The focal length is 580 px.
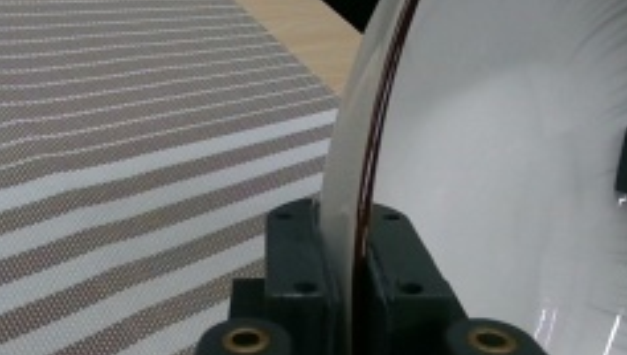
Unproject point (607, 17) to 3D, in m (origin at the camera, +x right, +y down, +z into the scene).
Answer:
(0.089, -0.048, 0.181)

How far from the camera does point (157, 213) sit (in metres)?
0.268

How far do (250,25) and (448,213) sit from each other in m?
0.317

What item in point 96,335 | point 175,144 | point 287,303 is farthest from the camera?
point 175,144

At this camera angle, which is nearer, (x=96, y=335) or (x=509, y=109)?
(x=509, y=109)

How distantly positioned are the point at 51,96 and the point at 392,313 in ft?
0.892

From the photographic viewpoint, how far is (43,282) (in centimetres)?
21.8

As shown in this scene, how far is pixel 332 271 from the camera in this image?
0.091m

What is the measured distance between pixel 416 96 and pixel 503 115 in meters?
0.045

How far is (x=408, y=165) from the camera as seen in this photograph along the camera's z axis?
15.4 cm

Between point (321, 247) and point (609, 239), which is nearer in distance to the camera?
point (321, 247)

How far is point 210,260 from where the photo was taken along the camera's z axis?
10.28 inches

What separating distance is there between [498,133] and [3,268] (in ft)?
0.611

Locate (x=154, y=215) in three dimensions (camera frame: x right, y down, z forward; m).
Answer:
(-0.075, 0.018, 0.266)

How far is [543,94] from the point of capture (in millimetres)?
188

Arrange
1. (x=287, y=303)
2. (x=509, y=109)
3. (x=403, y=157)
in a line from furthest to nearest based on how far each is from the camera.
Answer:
(x=509, y=109), (x=403, y=157), (x=287, y=303)

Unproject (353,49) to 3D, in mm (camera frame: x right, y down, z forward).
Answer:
(33, -107, 491)

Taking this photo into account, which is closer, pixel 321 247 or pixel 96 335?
pixel 321 247

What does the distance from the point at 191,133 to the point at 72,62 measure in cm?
7.9

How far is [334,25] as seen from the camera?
511 millimetres

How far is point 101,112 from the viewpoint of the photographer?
303mm

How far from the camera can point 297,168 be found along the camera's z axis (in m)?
0.339

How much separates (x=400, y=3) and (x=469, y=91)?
7.8 centimetres
